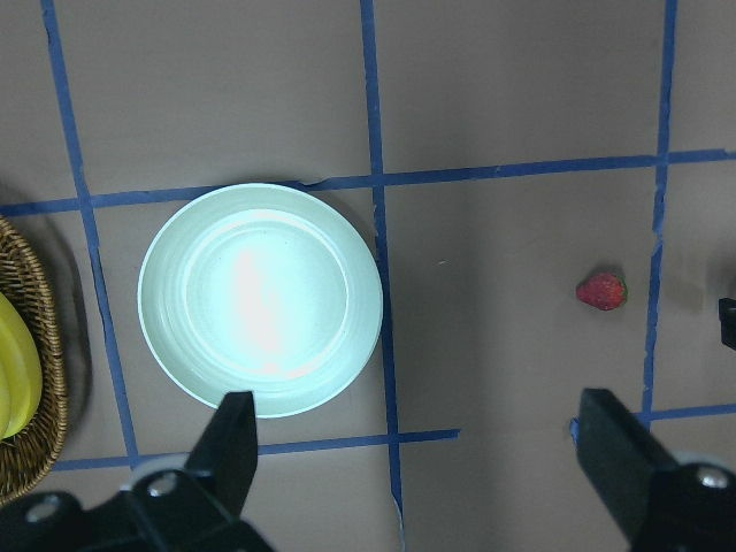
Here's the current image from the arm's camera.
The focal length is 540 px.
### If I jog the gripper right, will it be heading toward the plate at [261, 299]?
no

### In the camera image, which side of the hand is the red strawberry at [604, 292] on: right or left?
right

